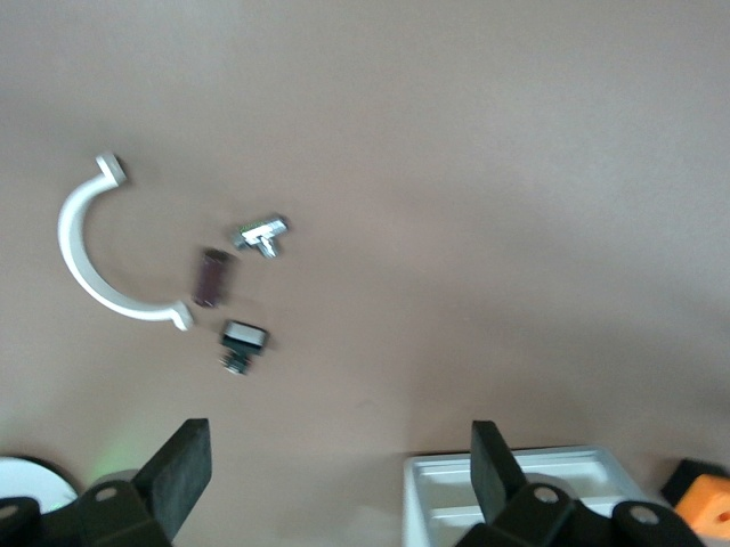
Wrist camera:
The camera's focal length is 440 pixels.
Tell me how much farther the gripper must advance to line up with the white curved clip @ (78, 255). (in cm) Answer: ~32.1 cm
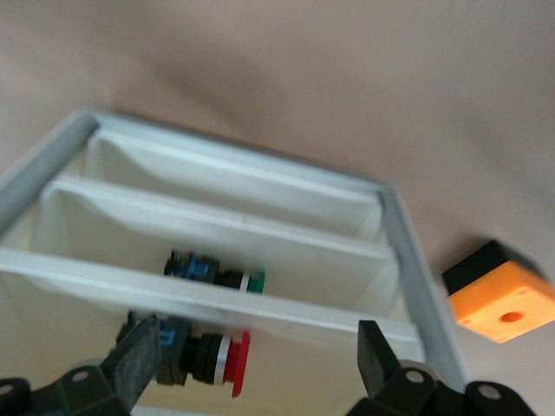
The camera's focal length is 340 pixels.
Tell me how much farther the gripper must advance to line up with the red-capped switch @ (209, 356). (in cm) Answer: ~3.2 cm
